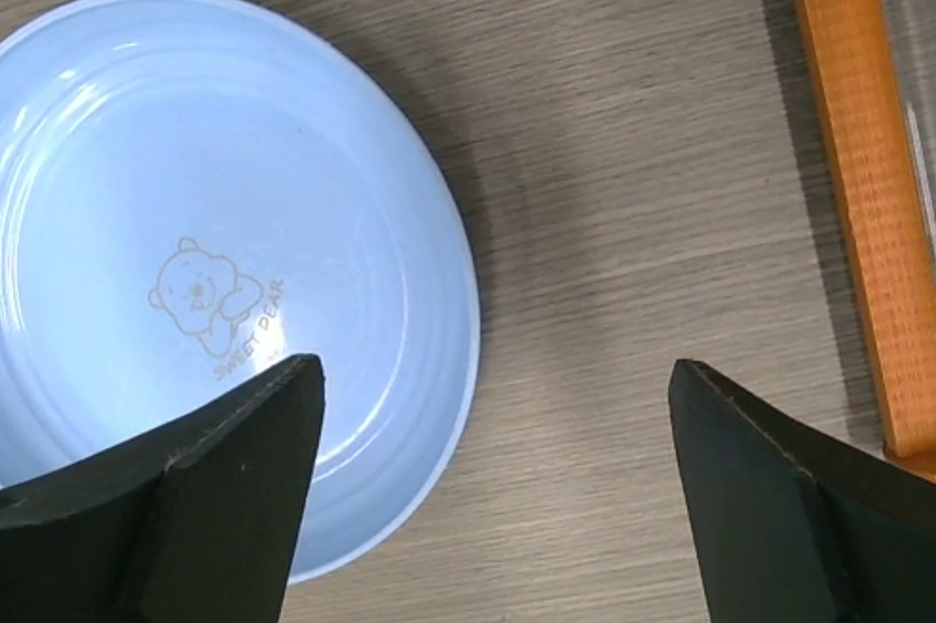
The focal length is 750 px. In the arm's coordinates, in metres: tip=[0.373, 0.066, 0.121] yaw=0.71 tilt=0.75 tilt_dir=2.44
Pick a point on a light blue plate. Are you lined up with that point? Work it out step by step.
Light blue plate: at (171, 198)
Where the gripper would land if lowered vertically: (540, 298)
Error right in the image ≈ -0.126 m
Error up in the image ≈ 0.032 m
Image right, in the arm's axes = (cos(yaw), sin(yaw)) = (cos(0.71), sin(0.71)) = (0.758, 0.652)
Image up, in the arm's axes = (-sin(yaw), cos(yaw)) = (-0.652, 0.758)
Move = error right × image right + error up × image up = -0.126 × (0.758, 0.652) + 0.032 × (-0.652, 0.758) = (-0.116, -0.058) m
Target = tip + move = (0.373, 0.066) + (-0.116, -0.058) = (0.257, 0.008) m
Length of the move = √((-0.116)² + (-0.058)²) = 0.130 m
Lined up (within 0.02 m)? 0.130 ≥ 0.02, so no
